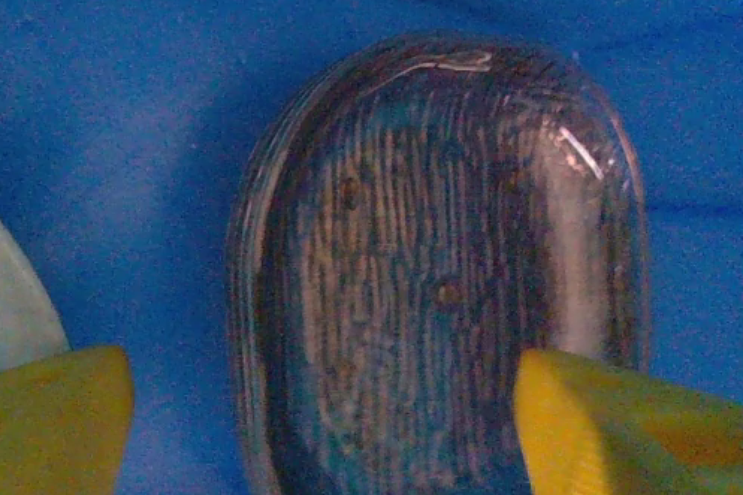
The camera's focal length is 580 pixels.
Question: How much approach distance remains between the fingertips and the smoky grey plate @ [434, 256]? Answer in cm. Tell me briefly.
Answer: To be level with the smoky grey plate @ [434, 256], the gripper must still advance 6.8 cm.

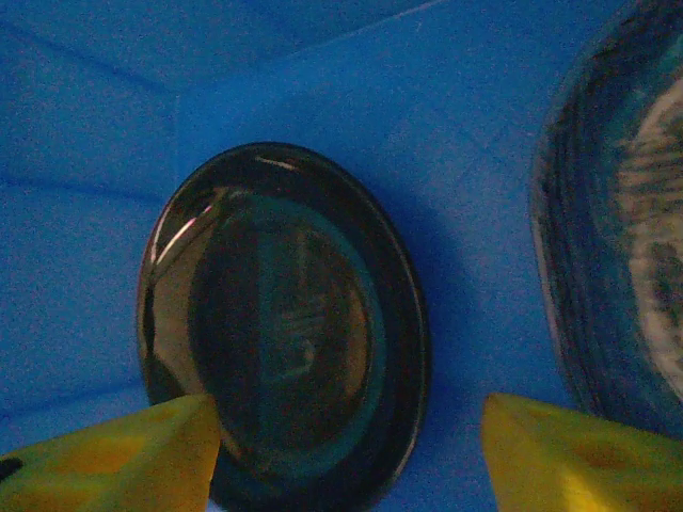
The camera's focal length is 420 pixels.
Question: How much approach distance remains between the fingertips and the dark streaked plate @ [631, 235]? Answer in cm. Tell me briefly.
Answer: To be level with the dark streaked plate @ [631, 235], the gripper must still advance 2.9 cm.

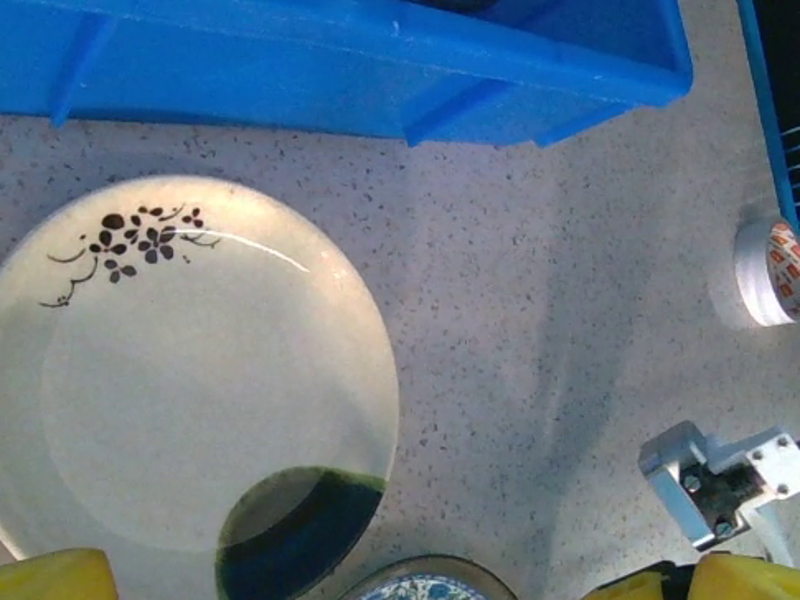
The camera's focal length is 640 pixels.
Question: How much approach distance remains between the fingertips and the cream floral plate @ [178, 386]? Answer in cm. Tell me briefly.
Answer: To be level with the cream floral plate @ [178, 386], the gripper must still advance 12.5 cm.

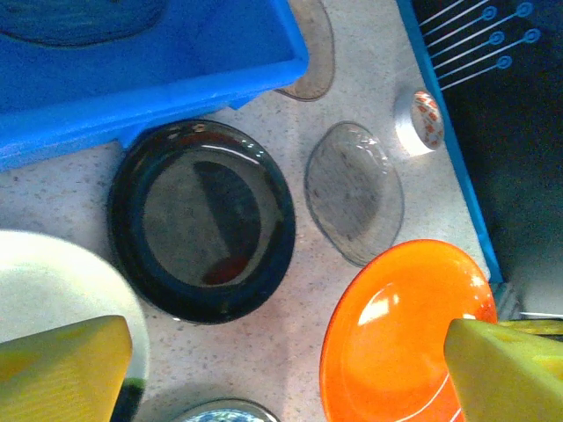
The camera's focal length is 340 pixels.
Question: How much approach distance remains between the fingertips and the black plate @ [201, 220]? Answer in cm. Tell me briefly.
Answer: To be level with the black plate @ [201, 220], the gripper must still advance 15.9 cm.

